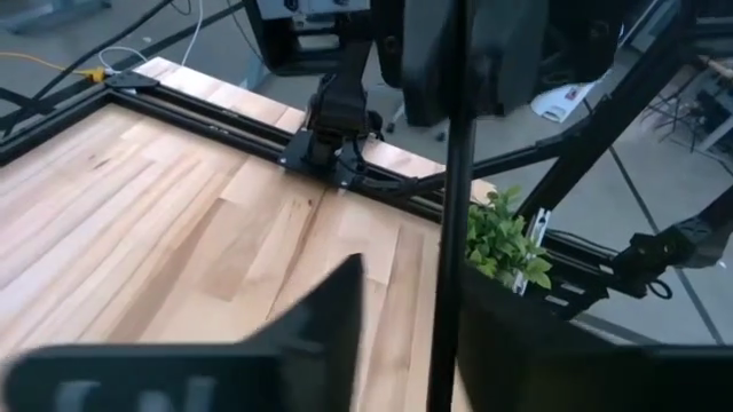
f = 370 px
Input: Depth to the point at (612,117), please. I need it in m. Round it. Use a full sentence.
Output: The estimated depth of the point at (612,117) from the camera is 0.49 metres.
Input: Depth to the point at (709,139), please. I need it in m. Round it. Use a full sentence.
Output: The estimated depth of the point at (709,139) from the camera is 4.17 metres.
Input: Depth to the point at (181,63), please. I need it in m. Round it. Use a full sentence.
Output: The estimated depth of the point at (181,63) from the camera is 2.40 metres.
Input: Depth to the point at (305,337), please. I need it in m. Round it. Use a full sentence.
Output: The estimated depth of the point at (305,337) from the camera is 0.06 metres.
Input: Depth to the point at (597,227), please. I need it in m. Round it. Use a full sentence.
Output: The estimated depth of the point at (597,227) from the camera is 2.57 metres.
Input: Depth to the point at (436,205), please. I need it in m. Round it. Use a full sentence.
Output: The estimated depth of the point at (436,205) from the camera is 0.67 metres.
